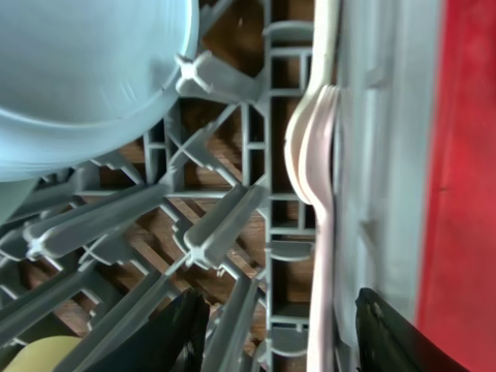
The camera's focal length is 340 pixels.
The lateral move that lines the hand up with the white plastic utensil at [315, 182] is 1.6 centimeters right.
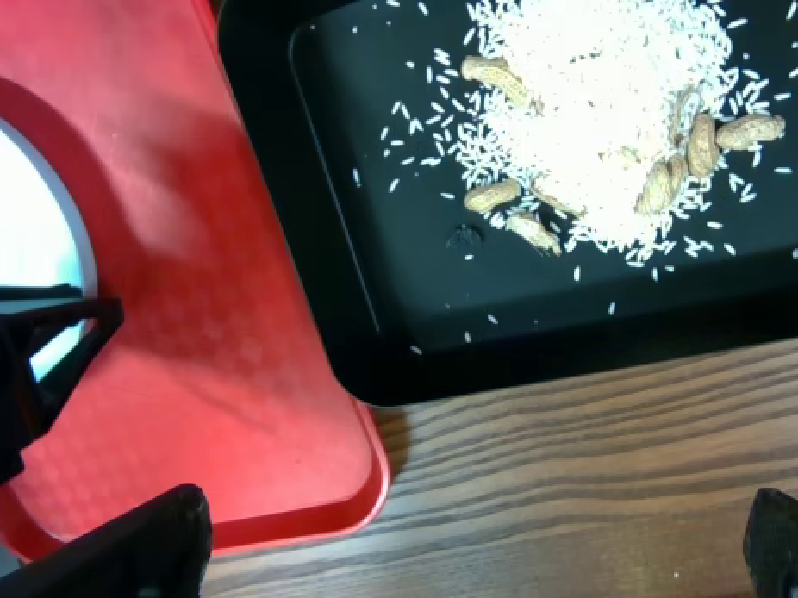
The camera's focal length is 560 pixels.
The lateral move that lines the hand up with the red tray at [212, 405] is 15.4 centimeters left.
